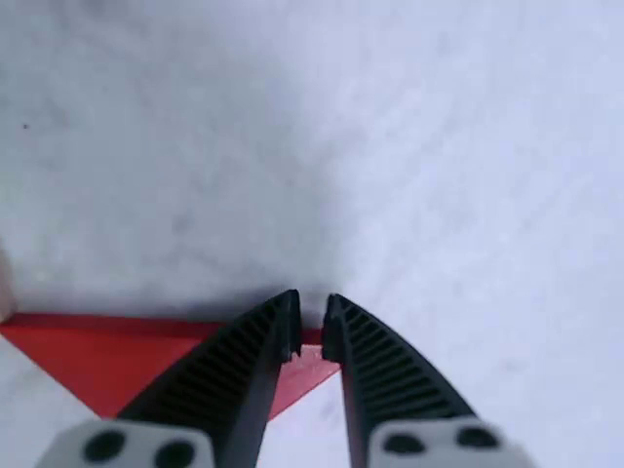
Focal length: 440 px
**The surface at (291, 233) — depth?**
4.6 inches

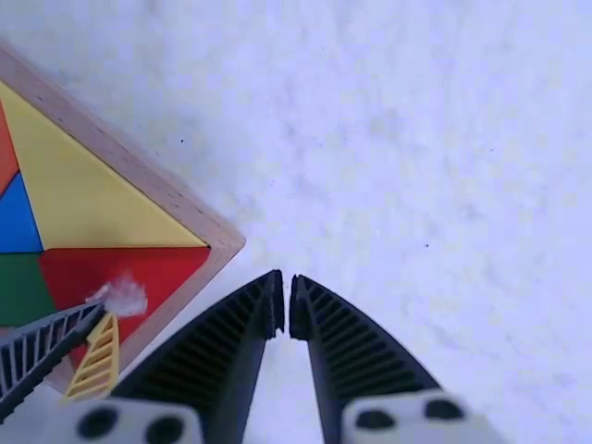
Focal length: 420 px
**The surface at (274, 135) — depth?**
6.2 inches

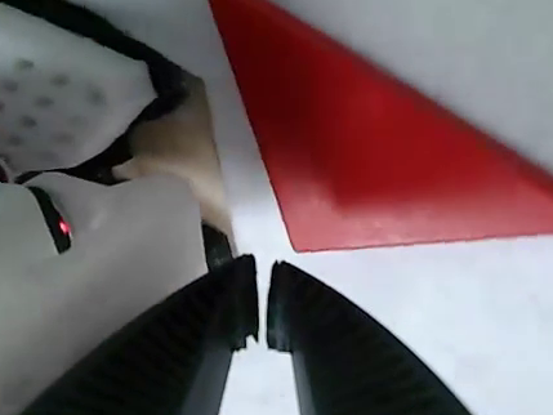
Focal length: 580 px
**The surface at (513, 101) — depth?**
4.6 inches

